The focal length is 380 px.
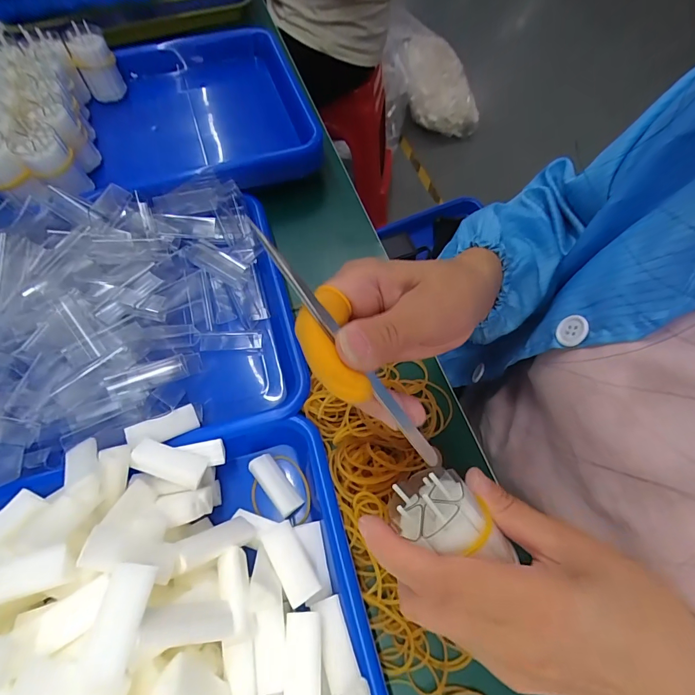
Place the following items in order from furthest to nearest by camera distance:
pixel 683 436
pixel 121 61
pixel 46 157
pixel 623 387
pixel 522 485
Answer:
pixel 121 61
pixel 46 157
pixel 522 485
pixel 623 387
pixel 683 436

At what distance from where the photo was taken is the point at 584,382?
232 millimetres

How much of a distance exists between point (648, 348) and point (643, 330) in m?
0.01

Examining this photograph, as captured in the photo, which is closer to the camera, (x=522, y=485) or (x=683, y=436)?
(x=683, y=436)

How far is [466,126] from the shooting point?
1606mm

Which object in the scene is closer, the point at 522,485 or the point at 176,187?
the point at 522,485

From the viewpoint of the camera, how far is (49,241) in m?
0.31

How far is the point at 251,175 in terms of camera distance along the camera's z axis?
38.8 centimetres

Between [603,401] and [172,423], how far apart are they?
276 millimetres

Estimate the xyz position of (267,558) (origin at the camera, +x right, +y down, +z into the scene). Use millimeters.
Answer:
(-49, 128, 233)

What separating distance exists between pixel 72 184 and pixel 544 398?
1.507ft

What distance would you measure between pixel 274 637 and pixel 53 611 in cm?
11.1

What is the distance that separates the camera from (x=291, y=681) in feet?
0.67

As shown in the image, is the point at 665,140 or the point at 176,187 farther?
the point at 176,187

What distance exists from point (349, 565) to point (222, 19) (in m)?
0.87

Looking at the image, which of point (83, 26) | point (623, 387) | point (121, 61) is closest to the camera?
point (623, 387)

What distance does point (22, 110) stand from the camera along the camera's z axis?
0.36 metres

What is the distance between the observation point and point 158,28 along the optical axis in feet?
2.23

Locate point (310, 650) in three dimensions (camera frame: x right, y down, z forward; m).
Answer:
(-0.020, 0.167, 0.211)

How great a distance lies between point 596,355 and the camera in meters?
0.23

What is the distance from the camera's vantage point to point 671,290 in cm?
19.5

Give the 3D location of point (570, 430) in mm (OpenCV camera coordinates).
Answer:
(142, 53, 243)

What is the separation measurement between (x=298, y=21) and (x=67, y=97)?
2.790 ft
